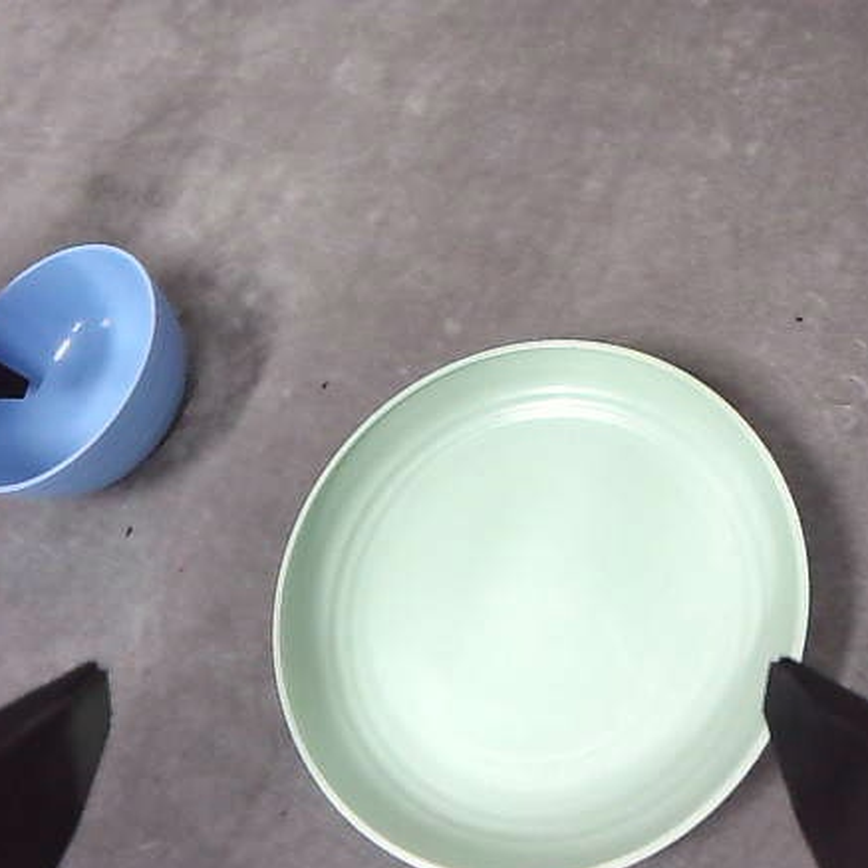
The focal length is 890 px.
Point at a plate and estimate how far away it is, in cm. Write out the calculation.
Location: (543, 590)
Edges: (275, 614), (805, 614)
Apparent size = 805 − 275 = 530 px
Physical size ≈ 19.3 cm
Distance from the camera = focal length × physical size ÷ apparent size = 890 × 19.3 ÷ 530 = 32.4 cm
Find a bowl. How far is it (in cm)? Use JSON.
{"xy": [84, 322], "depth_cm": 48.7}
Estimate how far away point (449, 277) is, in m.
0.423
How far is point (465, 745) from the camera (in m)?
0.326
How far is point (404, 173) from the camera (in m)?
0.462
